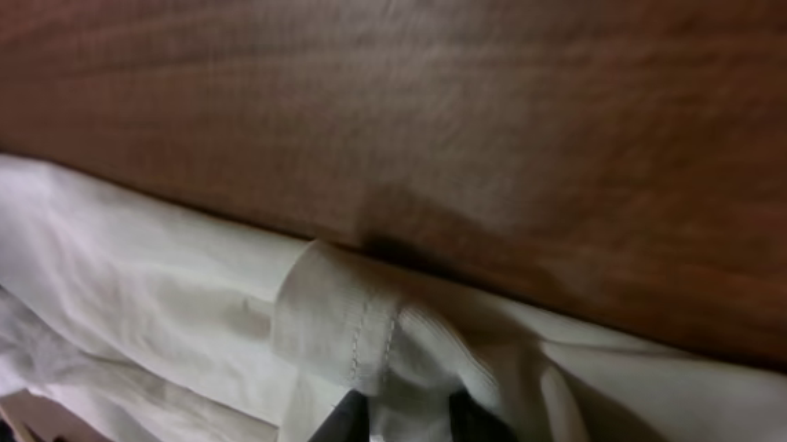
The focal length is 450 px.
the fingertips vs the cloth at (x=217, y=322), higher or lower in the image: Lower.
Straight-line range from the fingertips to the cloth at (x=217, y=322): 0.075 metres.
